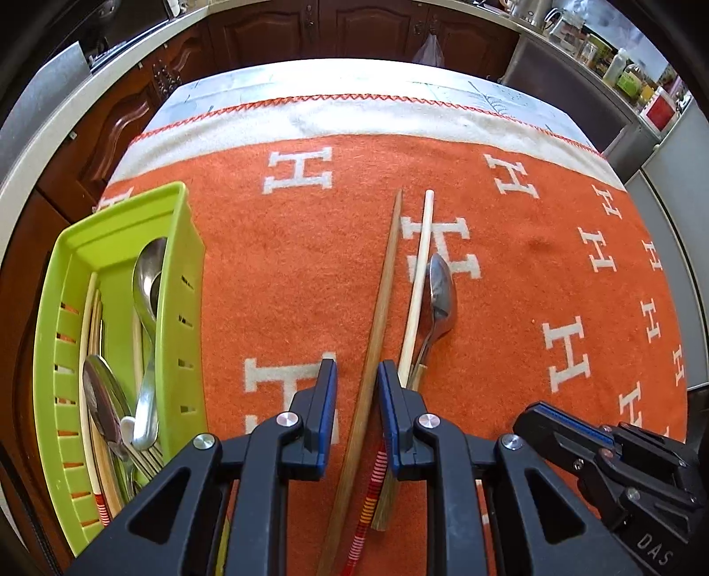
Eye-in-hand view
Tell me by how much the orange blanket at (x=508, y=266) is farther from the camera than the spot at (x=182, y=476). roughly 10.2 centimeters
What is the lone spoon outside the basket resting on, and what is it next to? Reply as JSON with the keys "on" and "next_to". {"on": "orange cloth", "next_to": "white chopstick"}
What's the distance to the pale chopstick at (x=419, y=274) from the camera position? roughly 14.4 centimeters
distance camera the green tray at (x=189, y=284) roughly 12.0 centimeters
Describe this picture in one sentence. A black two-fingered gripper reaches over a kitchen surface covered with an orange and white patterned cloth, where chopsticks and a spoon lie beside a green basket of utensils.
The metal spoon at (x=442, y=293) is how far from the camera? roughly 13.5 centimeters
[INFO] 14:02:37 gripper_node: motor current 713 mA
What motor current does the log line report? 713 mA
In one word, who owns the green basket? Unknown
